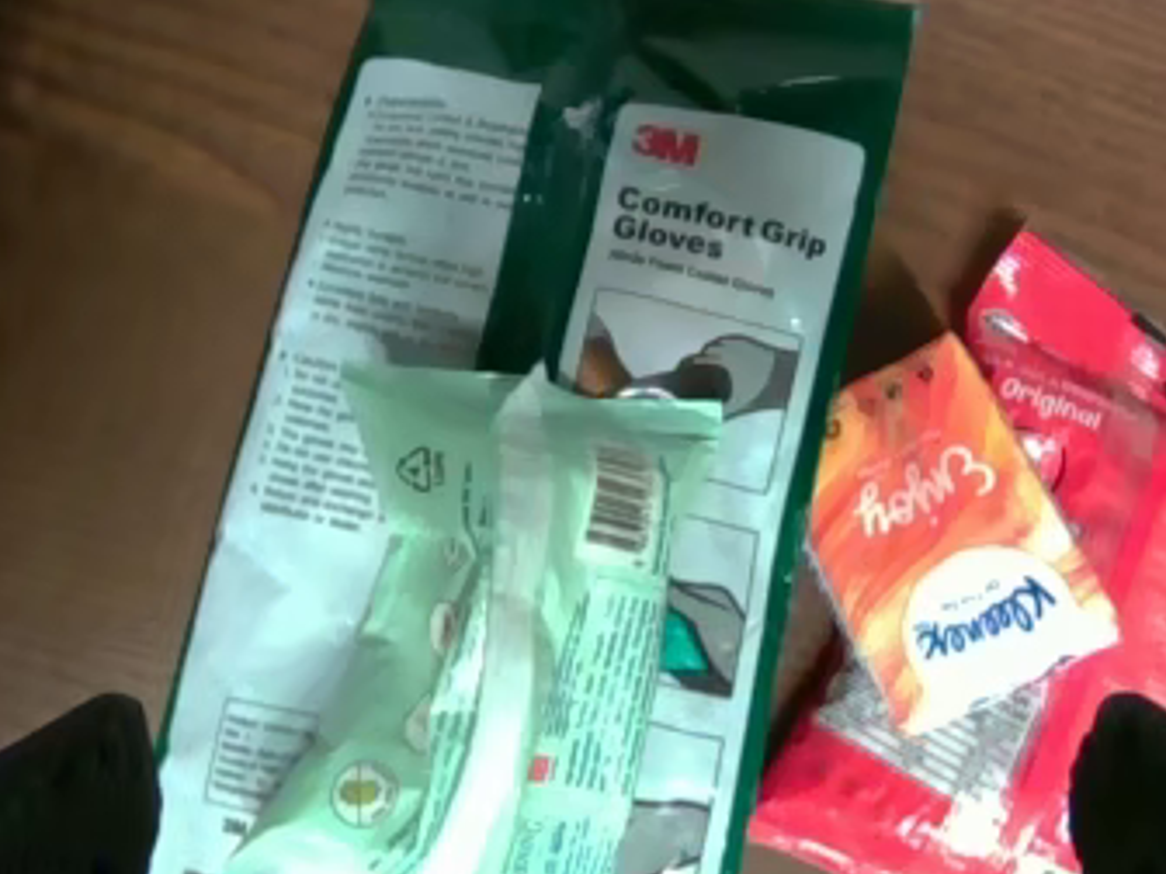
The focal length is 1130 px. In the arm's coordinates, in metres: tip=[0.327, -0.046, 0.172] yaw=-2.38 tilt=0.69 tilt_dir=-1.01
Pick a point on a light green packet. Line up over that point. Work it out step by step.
Light green packet: pixel (445, 813)
Where the gripper would land: (494, 674)
Gap right in the picture ≈ -0.009 m
Gap up in the picture ≈ -0.026 m
Picture right, in the arm's axes = (cos(yaw), sin(yaw)) = (cos(-2.38), sin(-2.38)) = (-0.724, -0.690)
Picture up, in the arm's axes = (-sin(yaw), cos(yaw)) = (0.690, -0.724)
Move = gap right · picture right + gap up · picture up = -0.009 · (-0.724, -0.690) + (-0.026) · (0.690, -0.724) = (-0.011, 0.025) m
Goal = tip + move = (0.327, -0.046) + (-0.011, 0.025) = (0.316, -0.021) m
Length of the move = √((-0.011)² + 0.025²) = 0.027 m
Already lined up (within 0.02 m)? 0.027 ≥ 0.02, so no
